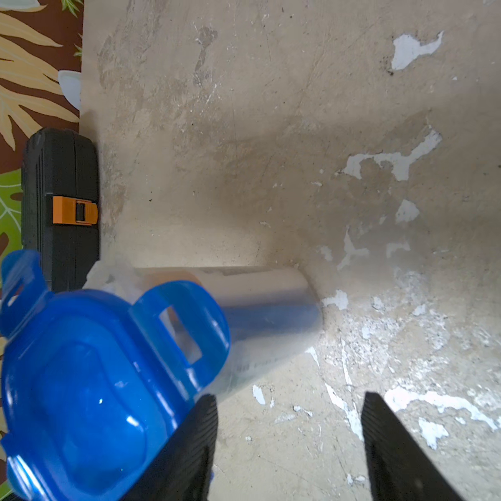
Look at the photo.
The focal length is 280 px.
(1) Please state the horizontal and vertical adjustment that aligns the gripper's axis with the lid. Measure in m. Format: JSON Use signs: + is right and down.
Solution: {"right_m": -0.065, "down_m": -0.003}
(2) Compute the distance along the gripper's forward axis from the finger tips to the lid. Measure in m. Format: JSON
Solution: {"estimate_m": 0.006}
